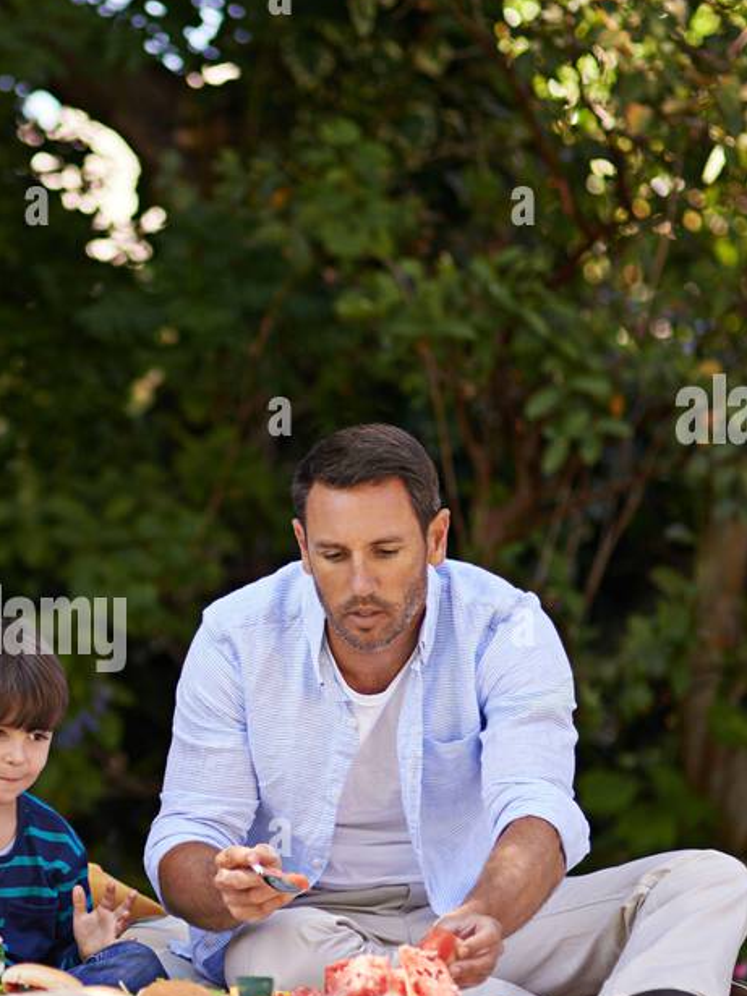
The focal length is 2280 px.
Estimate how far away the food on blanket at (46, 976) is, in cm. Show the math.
Edge pixels: (1, 980), (78, 979)
Actual size ≈ 15.2 cm
Size in pixels = sqrt((78 - 1)^2 + (980 - 979)^2) = 77 px
Depth = focal length * actual size / size in pixels = 2280 * 15.2 / 77 = 450.1 cm
